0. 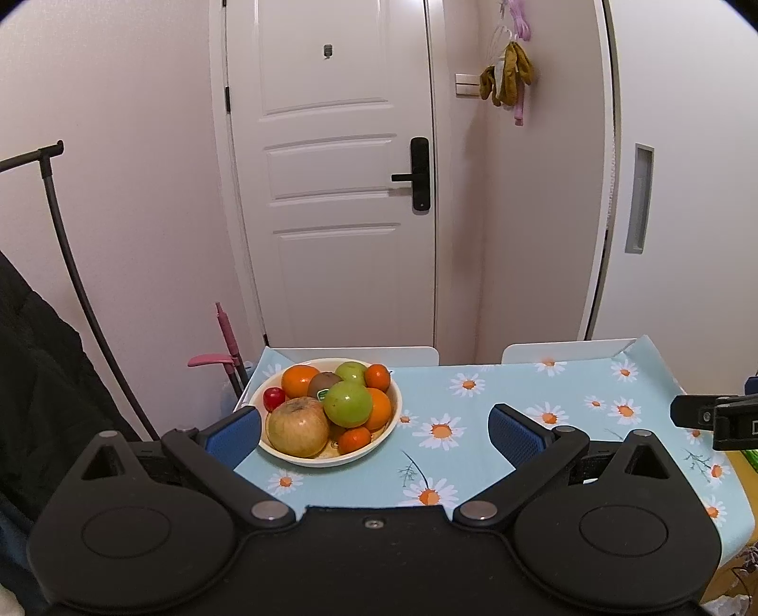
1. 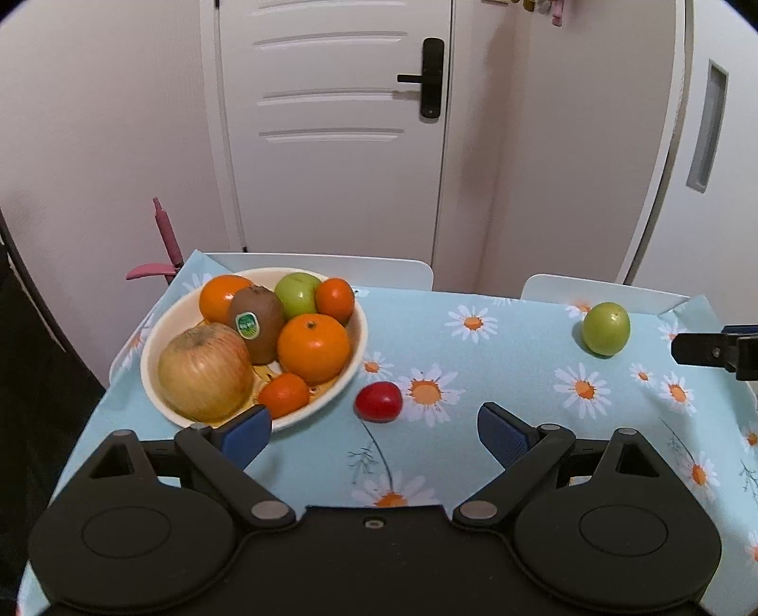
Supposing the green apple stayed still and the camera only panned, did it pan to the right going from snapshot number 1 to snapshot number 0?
yes
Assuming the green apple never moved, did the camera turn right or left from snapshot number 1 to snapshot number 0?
right
